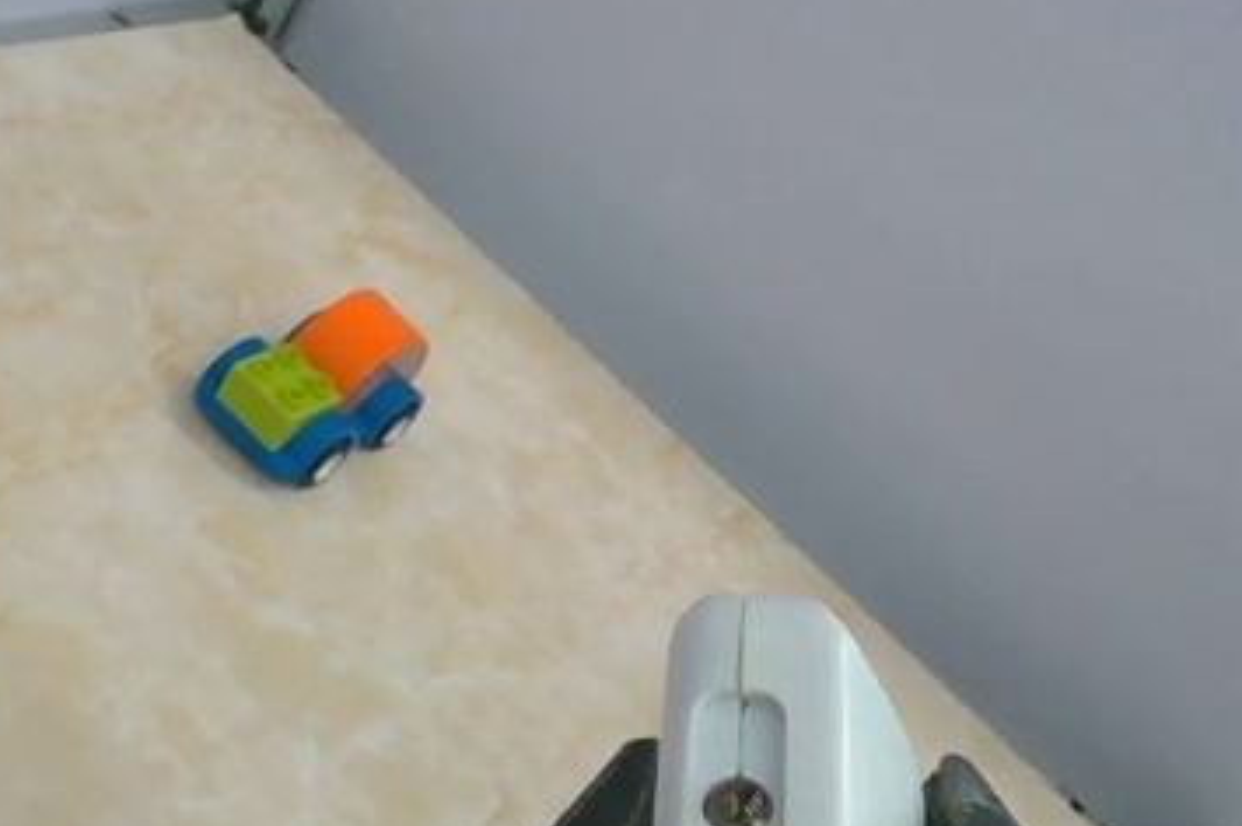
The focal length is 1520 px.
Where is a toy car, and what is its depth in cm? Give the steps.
Location: (306, 400)
Endpoints: (229, 440), (422, 333)
Apparent span = √((422 − 229)² + (440 − 333)²) = 221 px
True span ≈ 9.0 cm
Depth = focal length × true span / apparent span = 1520 × 9.0 / 221 = 61.9 cm
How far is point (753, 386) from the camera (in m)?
0.86
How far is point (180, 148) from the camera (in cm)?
70.7
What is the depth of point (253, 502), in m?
0.59
